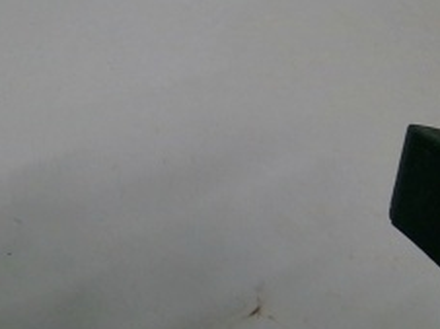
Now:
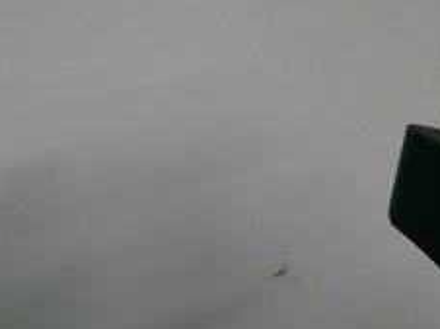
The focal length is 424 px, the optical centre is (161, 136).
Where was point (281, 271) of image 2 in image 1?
[258, 308]
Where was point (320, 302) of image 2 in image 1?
out of view
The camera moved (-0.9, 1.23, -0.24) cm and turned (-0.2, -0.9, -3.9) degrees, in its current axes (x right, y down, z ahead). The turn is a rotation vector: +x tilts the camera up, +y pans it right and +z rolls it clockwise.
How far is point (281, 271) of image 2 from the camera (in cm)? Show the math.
In image 1: (258, 308)
Lens distortion: small
Corrected for the turn = (258, 308) rotated by (0.2, 0.9, 3.9) degrees = (253, 313)
Shift in y = 313 - 271 = 42 px
Pixels from centre = 313 - 136 = 177 px
Depth = (focal length * move down - pixels from centre * move ahead) / shift = (424 * 1.23 - 177 * (-0.24)) / 42 = (521.52 - (-42.48)) / 42 = 564 / 42 = 13.4 cm
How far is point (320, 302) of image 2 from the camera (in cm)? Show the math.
In image 1: out of view, so can't triangulate
Depth ≈ 12.5 cm
